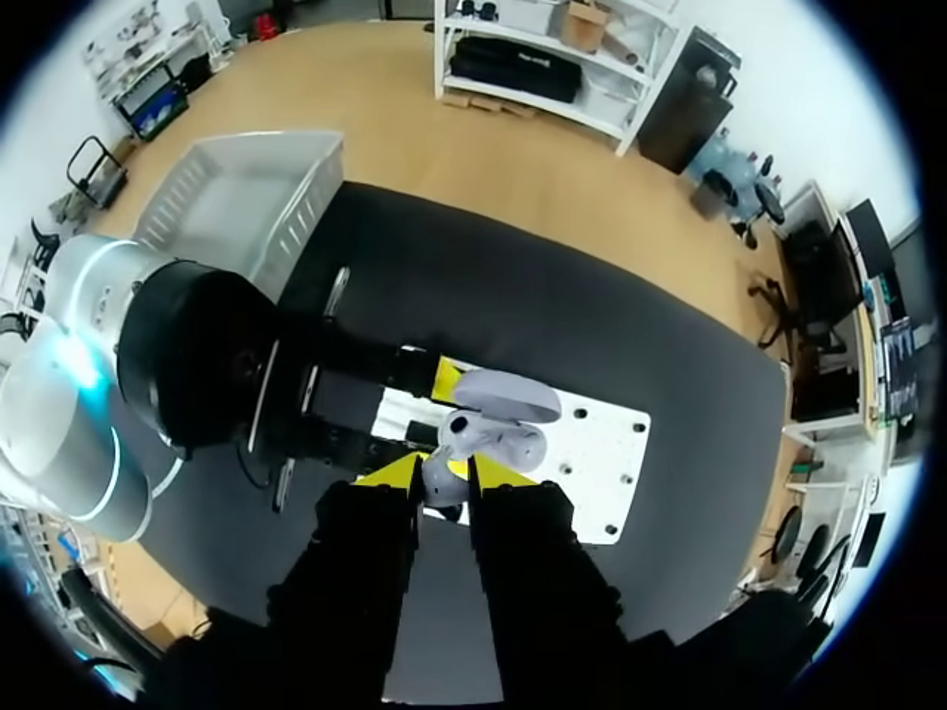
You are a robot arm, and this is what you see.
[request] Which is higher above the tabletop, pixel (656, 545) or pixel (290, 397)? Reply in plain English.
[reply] Of pixel (656, 545) and pixel (290, 397), pixel (290, 397) is higher.
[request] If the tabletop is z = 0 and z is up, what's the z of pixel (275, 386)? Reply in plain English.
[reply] Pixel (275, 386) is 17.8 cm above the tabletop.
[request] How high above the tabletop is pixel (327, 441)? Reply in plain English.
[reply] Relative to the tabletop, the height of pixel (327, 441) is 16.8 cm.
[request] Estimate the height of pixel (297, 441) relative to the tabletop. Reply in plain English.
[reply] Pixel (297, 441) is 17.0 cm above the tabletop.
